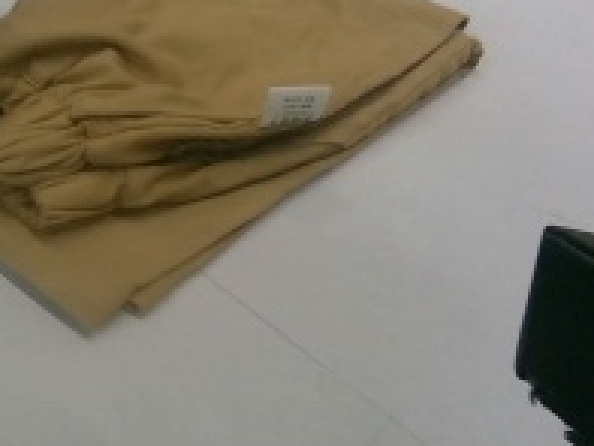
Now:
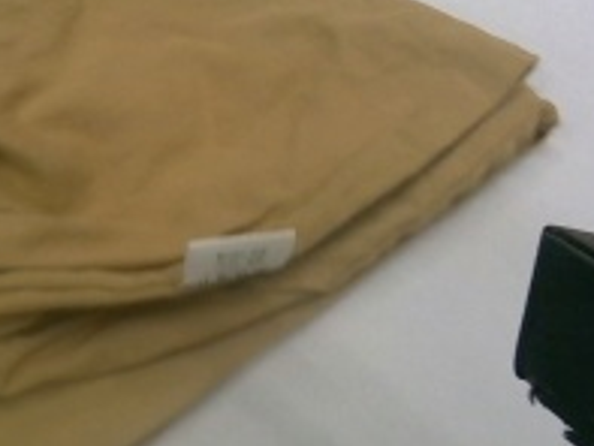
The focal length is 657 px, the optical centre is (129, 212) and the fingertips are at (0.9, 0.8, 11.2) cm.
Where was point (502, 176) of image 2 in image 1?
[450, 88]
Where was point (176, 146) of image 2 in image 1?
[237, 67]
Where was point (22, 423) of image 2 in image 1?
[150, 225]
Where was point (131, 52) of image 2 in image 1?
[201, 11]
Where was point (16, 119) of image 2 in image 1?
[137, 40]
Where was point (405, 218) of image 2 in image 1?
[393, 102]
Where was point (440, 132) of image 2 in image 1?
[411, 54]
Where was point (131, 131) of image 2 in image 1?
[207, 56]
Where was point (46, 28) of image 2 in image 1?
out of view
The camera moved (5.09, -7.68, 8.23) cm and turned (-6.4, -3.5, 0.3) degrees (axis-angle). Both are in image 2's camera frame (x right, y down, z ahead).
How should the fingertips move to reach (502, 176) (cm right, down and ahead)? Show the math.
Same point in image 1: (450, 88)
Lens distortion: small
Corrected for the turn = (450, 88) rotated by (6.4, 3.5, -0.3) degrees = (511, 3)
Parallax in y = 3 - 176 = -173 px
Pixels from centre = 3 - 212 = -209 px
Depth = (focal length * move down - pixels from centre * move ahead) / parallax = (657 * (-7.68) - (-209) * 8.23) / (-173) = (-5045.76 - (-1720.07)) / (-173) = -3325.69 / (-173) = 19.2 cm
Right of the camera = (x - centre x) * depth / focal length = (502 - 129) * 19.2 / 657 = 10.9 cm
Down from the camera = (y - centre y) * depth / focal length = (176 - 212) * 19.2 / 657 = -1.1 cm
Offset = (right, down, depth) - fingertips = (10.9, -1.1, 19.2) - (0.9, 0.8, 11.2) = (10.0, -1.9, 8.0) cm
Would the fingertips close on that exact spot? no
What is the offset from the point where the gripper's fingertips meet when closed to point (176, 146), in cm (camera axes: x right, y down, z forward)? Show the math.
Same point in image 1: (237, 67)
Lens distortion: small
Corrected for the turn = (237, 67) rotated by (6.4, 3.5, -0.3) degrees = (282, -15)
Parallax in y = -15 - 146 = -161 px
Pixels from centre = -15 - 212 = -227 px
Depth = (focal length * move down - pixels from centre * move ahead) / parallax = (657 * (-7.68) - (-227) * 8.23) / (-161) = (-5045.76 - (-1868.21)) / (-161) = -3177.55 / (-161) = 19.7 cm
Right of the camera = (x - centre x) * depth / focal length = (176 - 129) * 19.7 / 657 = 1.4 cm
Down from the camera = (y - centre y) * depth / focal length = (146 - 212) * 19.7 / 657 = -2.0 cm
Offset = (right, down, depth) - fingertips = (1.4, -2.0, 19.7) - (0.9, 0.8, 11.2) = (0.5, -2.8, 8.5) cm
Would the fingertips close on that exact spot? no
